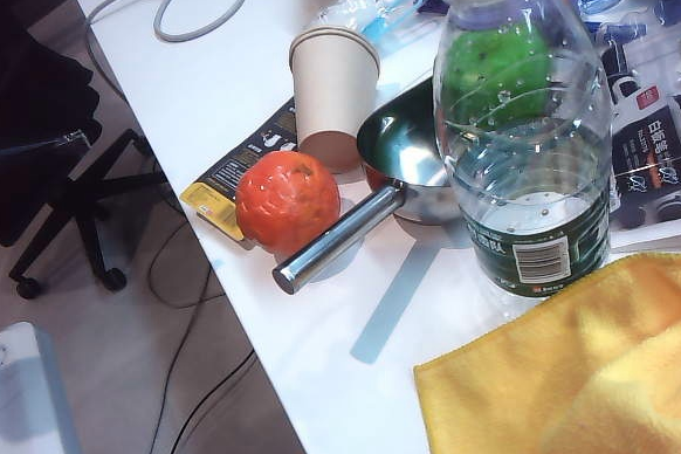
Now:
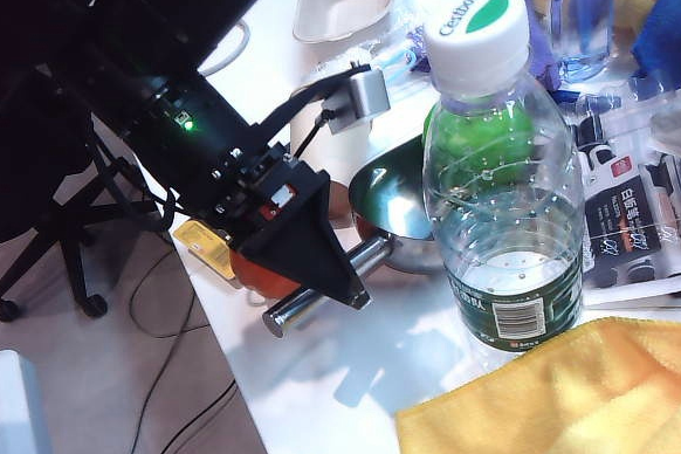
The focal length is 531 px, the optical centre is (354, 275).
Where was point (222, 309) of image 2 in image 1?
[234, 271]
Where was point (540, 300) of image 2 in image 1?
[564, 238]
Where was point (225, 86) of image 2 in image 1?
[225, 39]
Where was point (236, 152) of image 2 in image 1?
moved
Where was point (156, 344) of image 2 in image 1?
[176, 314]
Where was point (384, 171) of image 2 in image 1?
[393, 119]
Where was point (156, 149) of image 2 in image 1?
moved
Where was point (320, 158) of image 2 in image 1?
[325, 109]
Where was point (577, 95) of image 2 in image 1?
[597, 25]
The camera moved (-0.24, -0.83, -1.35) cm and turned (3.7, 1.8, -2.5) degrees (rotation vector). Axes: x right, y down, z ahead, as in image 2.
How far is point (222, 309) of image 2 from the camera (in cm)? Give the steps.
In image 1: (234, 271)
Lens distortion: small
Without the rotation = (234, 271) rotated by (-3.7, -1.8, 2.5) degrees = (216, 300)
Disparity in y = 300 - 309 = -9 px, too small to triangulate
Depth ≈ 44.1 cm
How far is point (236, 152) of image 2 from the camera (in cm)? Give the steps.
In image 1: it moved, so can't triangulate
Depth ≈ 27.0 cm
